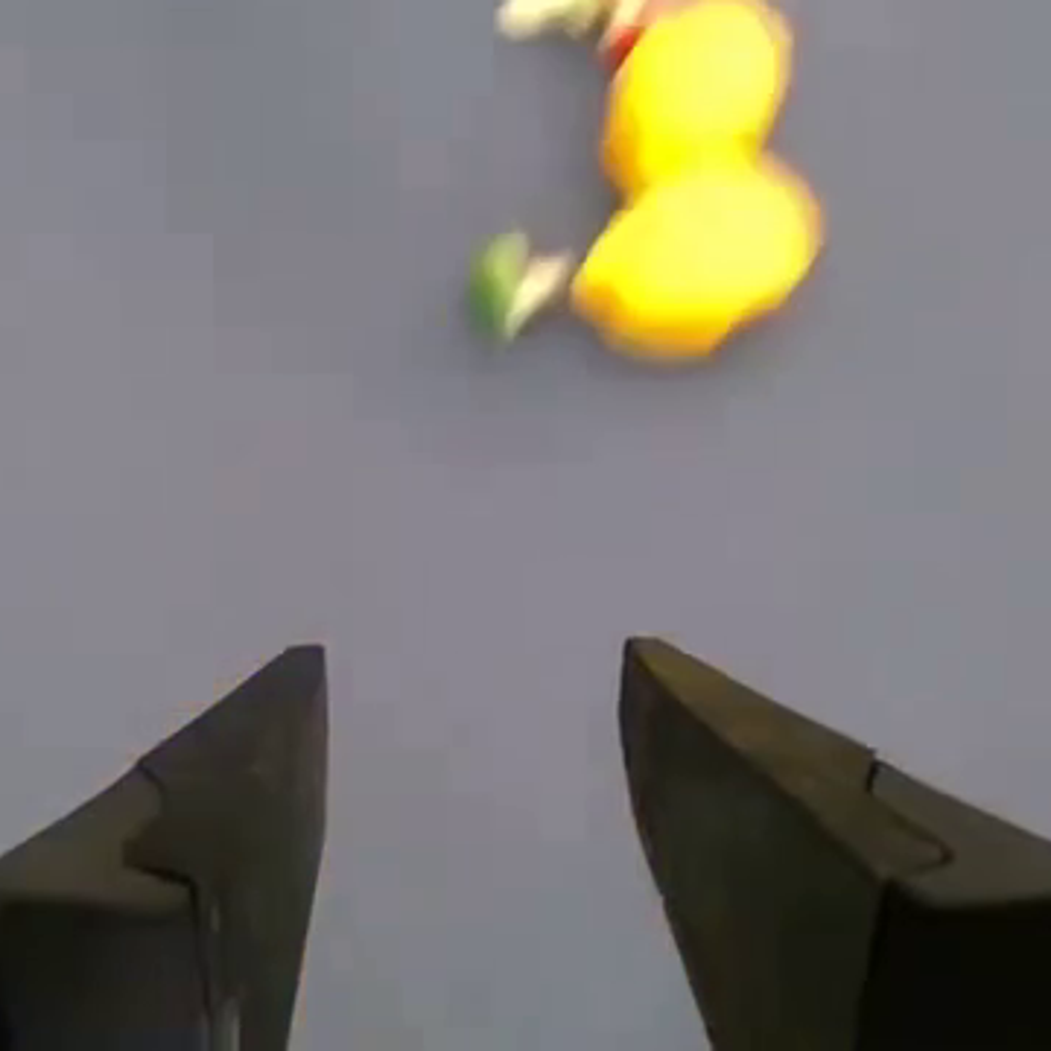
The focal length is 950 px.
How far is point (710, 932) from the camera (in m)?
0.094
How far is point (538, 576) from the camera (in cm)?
28.2
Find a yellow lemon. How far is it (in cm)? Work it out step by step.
Location: (702, 258)
Edge pixels: (652, 191), (743, 320)
Apparent size = √((743 − 652)² + (320 − 191)²) = 158 px
Real size ≈ 4.7 cm
Depth = focal length × real size / apparent size = 950 × 4.7 / 158 = 28.3 cm
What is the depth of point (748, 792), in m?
0.082
